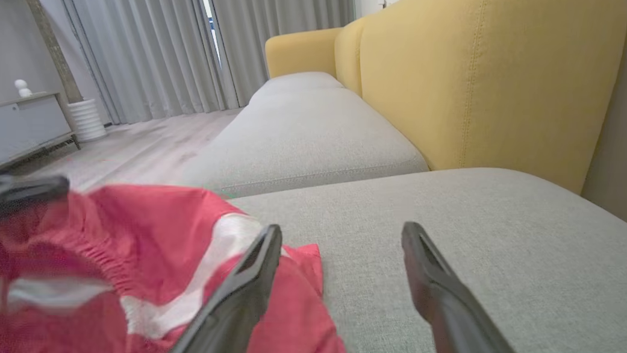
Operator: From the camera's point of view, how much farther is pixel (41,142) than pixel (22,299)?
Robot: Around 222.8cm
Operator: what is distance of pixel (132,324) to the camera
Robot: Around 16.5cm
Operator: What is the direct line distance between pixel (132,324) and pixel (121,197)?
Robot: Around 8.3cm
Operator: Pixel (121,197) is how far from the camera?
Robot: Around 20.3cm
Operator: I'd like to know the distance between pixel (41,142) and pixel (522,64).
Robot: Around 309.2cm
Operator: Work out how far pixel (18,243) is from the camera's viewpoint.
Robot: Around 16.9cm
